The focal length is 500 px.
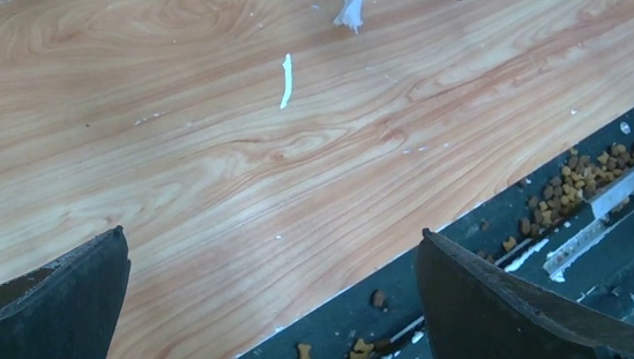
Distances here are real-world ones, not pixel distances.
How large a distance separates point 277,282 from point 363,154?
3.36 inches

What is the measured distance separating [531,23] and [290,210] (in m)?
0.233

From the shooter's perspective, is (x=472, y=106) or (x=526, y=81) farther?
(x=526, y=81)

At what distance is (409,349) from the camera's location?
0.248 metres

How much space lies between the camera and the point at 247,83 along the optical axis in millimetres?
260

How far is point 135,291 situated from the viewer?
209mm

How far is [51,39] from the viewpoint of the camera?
228 mm

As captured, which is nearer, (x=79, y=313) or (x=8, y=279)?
(x=79, y=313)

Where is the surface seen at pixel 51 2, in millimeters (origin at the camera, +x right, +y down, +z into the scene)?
(-130, -86, 233)

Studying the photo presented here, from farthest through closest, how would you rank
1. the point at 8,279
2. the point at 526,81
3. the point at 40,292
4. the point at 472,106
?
the point at 526,81, the point at 472,106, the point at 8,279, the point at 40,292

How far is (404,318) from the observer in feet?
0.904

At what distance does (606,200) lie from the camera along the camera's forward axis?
335 mm

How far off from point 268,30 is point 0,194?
0.158 m

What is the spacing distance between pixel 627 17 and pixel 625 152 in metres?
0.109

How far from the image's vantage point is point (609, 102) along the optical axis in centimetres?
36.3

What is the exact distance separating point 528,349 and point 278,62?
8.41 inches

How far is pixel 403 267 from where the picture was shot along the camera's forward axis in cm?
28.4

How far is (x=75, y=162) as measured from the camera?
21.5cm

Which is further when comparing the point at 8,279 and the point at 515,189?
the point at 515,189

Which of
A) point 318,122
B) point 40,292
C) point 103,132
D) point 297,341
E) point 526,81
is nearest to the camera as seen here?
point 40,292

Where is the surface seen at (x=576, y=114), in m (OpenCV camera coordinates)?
(0.173, -0.043, 0.347)

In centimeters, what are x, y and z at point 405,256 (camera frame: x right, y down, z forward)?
(4.9, 4.3, 28.4)

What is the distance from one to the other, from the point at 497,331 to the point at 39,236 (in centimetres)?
18.2
